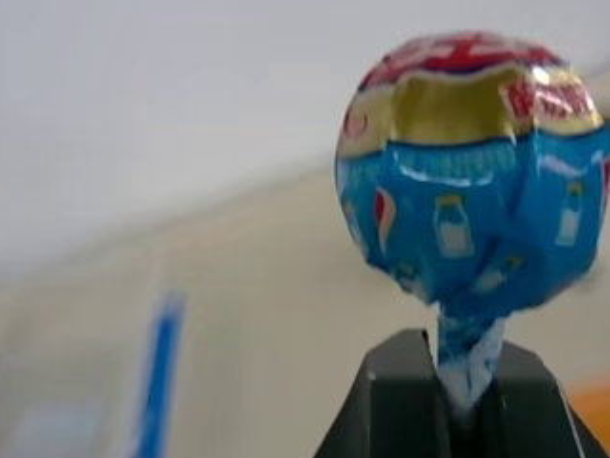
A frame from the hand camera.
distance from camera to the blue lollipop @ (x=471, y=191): 7.2 centimetres
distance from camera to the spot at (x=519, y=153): 7.3 centimetres
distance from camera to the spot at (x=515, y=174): 7.2 centimetres
